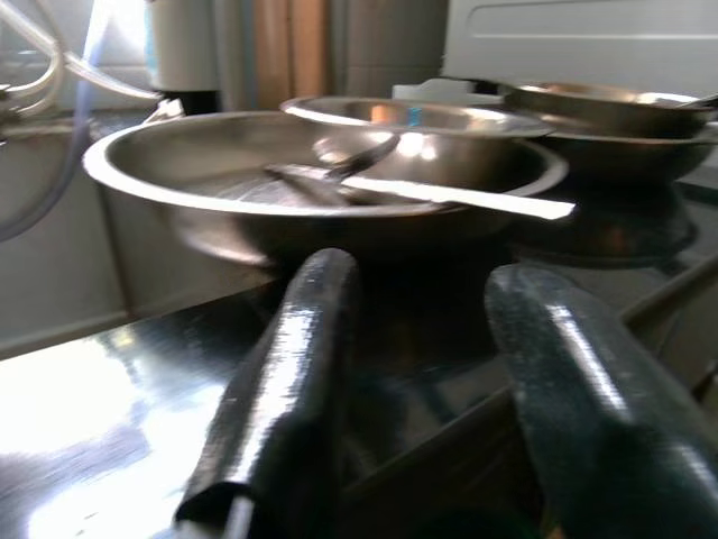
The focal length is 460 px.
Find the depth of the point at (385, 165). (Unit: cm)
That's 19.4 cm.
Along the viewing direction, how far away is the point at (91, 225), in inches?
About 19.9 in from the camera.
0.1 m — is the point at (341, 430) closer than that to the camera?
yes
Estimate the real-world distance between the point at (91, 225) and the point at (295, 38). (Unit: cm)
It's about 31.9 cm.
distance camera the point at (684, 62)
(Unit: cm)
The depth is 39.9 cm.
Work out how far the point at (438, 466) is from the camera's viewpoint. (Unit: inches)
I'd estimate 3.9 in.
